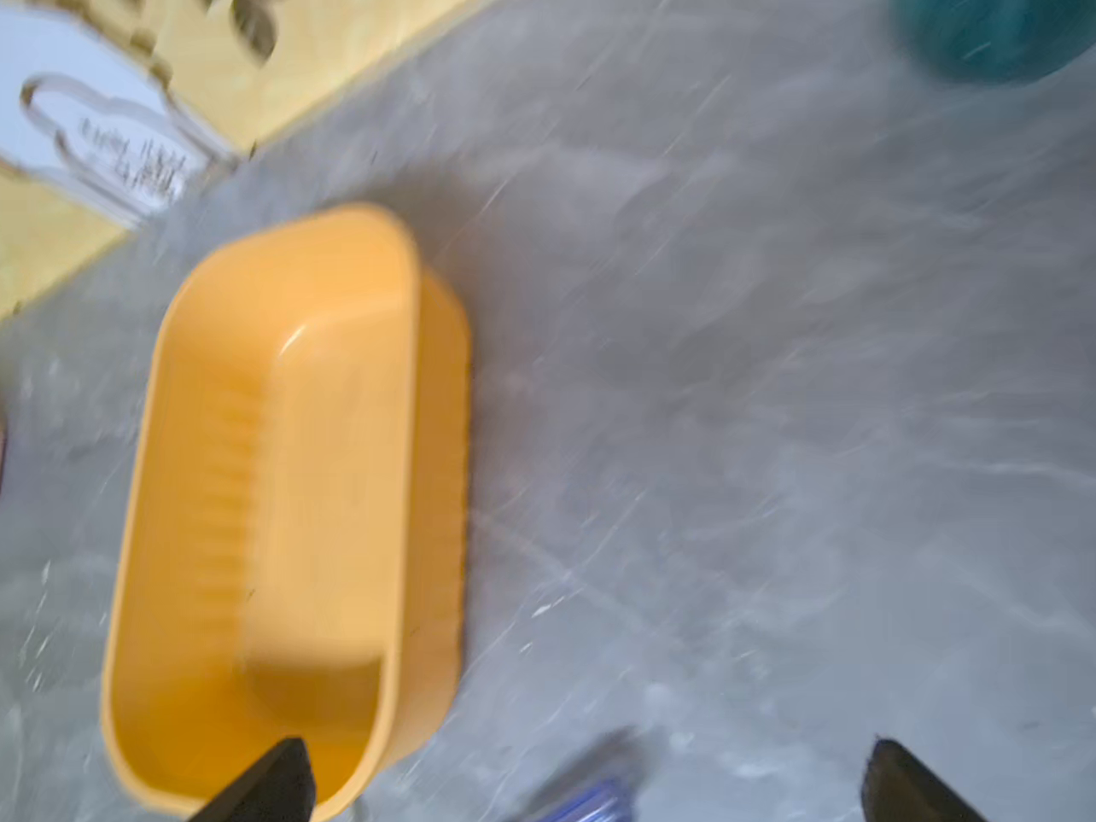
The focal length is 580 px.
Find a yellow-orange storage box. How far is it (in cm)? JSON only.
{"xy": [290, 501], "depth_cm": 33.4}
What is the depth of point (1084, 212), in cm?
22.3
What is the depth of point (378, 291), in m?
0.329
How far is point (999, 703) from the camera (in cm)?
20.1
